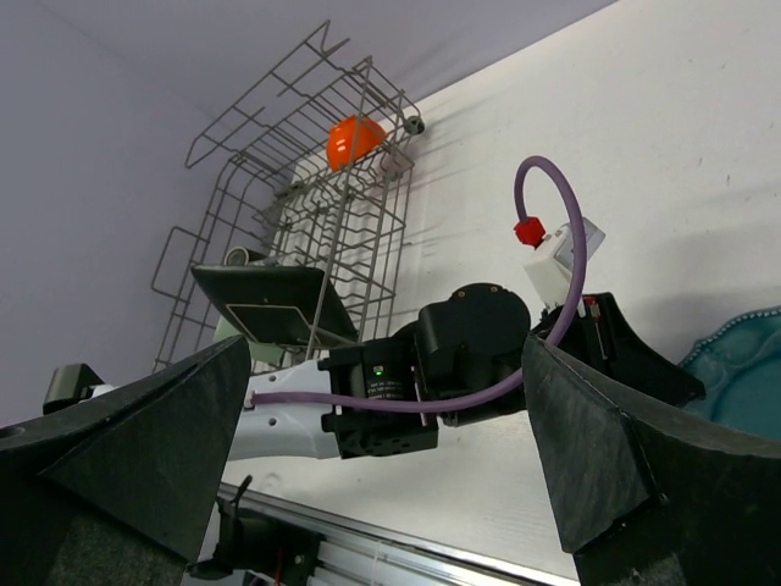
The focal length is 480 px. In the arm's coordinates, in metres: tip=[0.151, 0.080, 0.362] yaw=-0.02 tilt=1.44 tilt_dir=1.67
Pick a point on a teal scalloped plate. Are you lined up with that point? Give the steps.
Teal scalloped plate: pixel (736, 360)
Going straight down, the gripper lands at: (694, 482)
Error right in the image ~ 0.057 m
Error up in the image ~ 0.087 m
Image right, in the arm's axes = (cos(yaw), sin(yaw)) = (cos(-0.02), sin(-0.02)) = (1.000, -0.020)
Image up, in the arm's axes = (-sin(yaw), cos(yaw)) = (0.020, 1.000)
Move = error right * image right + error up * image up = 0.057 * (1.000, -0.020) + 0.087 * (0.020, 1.000) = (0.059, 0.086) m
Target = tip + move = (0.151, 0.080) + (0.059, 0.086) = (0.210, 0.166) m
Length of the move = sqrt(0.059**2 + 0.086**2) = 0.104 m
Lined up (within 0.02 m)? 0.104 >= 0.02, so no
